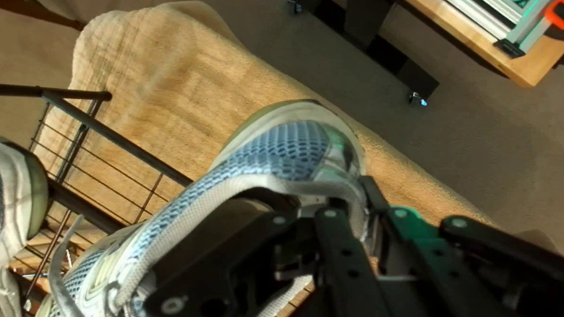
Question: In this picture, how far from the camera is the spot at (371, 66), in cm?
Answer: About 129.6 cm.

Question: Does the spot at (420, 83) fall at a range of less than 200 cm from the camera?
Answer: Yes.

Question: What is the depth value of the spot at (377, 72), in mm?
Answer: About 1296 mm.

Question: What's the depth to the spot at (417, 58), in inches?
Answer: About 50.1 in.

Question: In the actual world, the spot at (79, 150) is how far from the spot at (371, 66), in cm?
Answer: About 101.5 cm.

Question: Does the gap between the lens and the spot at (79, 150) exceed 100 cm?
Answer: No.

